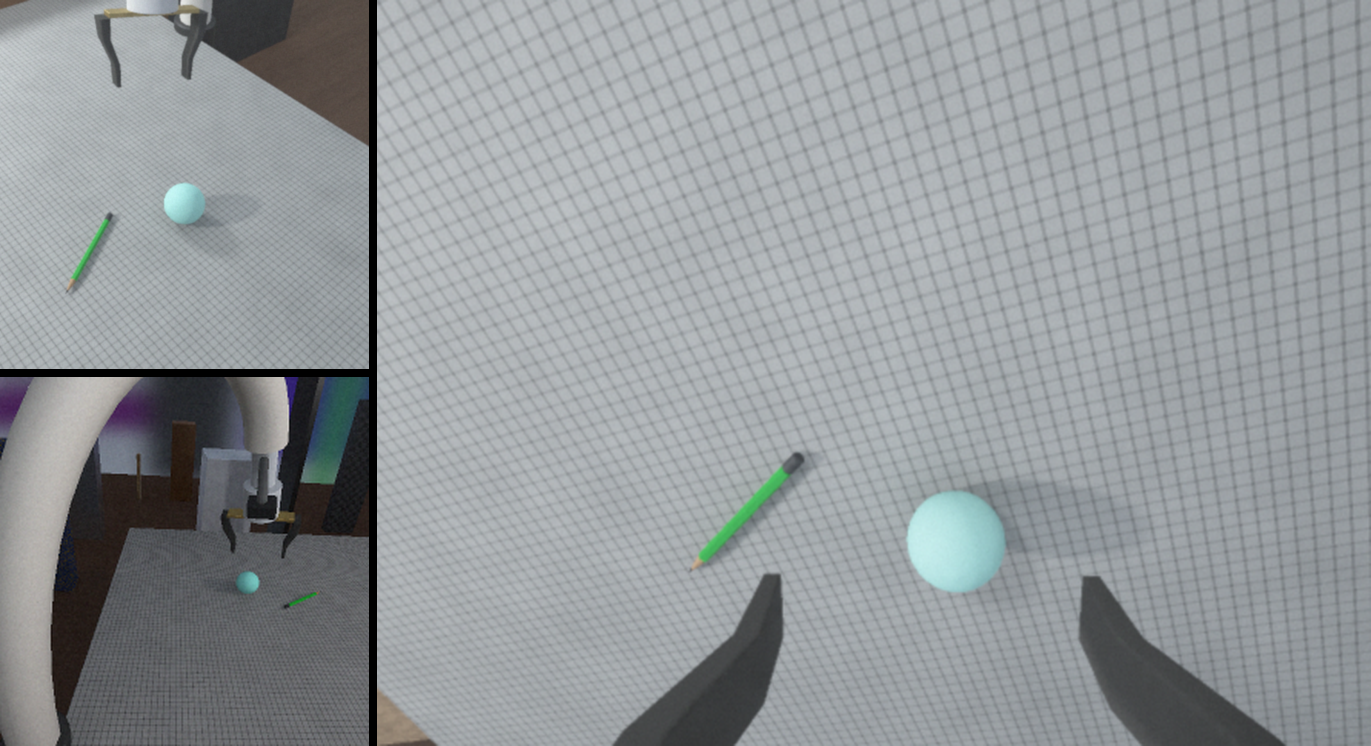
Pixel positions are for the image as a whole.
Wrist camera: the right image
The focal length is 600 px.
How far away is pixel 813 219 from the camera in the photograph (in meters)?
0.301

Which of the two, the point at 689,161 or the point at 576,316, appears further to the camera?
the point at 576,316

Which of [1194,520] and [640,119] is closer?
[640,119]

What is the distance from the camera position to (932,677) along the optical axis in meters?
0.456

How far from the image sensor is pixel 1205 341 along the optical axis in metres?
0.306

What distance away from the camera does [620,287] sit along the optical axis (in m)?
0.332

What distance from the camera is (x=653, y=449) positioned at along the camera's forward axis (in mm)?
385

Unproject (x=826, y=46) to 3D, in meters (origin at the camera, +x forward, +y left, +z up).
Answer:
(0.263, 0.021, 0.146)

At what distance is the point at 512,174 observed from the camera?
0.309 m

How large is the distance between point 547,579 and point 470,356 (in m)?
0.187

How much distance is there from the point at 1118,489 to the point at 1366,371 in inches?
5.45

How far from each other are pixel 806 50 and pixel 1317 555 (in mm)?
403

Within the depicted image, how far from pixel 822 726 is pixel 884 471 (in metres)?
0.271

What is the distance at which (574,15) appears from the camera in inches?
10.62

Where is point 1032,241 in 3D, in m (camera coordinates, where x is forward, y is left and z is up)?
(0.293, -0.078, 0.065)

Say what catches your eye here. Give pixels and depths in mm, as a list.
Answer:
- ball (956, 540): 325 mm
- pencil (749, 509): 387 mm

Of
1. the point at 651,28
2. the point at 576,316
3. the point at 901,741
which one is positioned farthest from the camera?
the point at 901,741

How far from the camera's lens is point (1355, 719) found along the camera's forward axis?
0.422 meters
